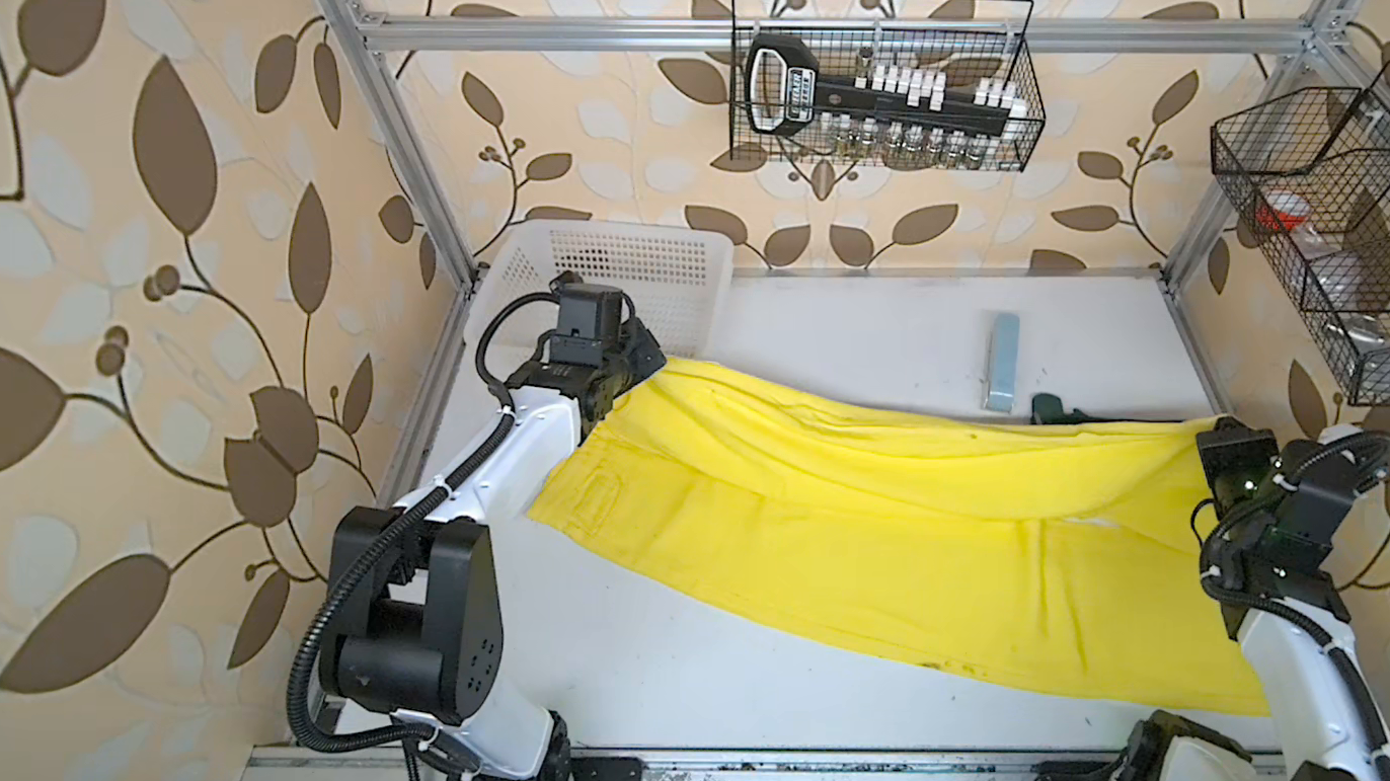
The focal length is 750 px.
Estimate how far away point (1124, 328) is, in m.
1.168
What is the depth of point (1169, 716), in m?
0.697
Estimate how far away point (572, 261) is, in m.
1.197
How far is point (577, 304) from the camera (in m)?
0.698
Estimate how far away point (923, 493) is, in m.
0.953
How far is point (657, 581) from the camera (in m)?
0.902
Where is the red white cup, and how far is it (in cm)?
(1281, 211), 82.5 cm
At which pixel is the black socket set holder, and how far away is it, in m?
(786, 88), 0.864 m
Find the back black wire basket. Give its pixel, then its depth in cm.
(826, 81), 85.1 cm
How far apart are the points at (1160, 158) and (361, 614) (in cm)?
113.4
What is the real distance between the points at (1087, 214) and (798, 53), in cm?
59.2
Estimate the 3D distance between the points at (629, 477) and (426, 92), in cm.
59.3
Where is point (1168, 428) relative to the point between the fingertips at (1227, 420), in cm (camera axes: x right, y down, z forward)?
-4.8, 1.2, 3.1
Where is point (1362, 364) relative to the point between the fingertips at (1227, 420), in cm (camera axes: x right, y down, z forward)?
1.2, -6.6, -17.3
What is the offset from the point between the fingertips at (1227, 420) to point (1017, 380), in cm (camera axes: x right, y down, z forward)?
-15.2, -3.4, 24.4
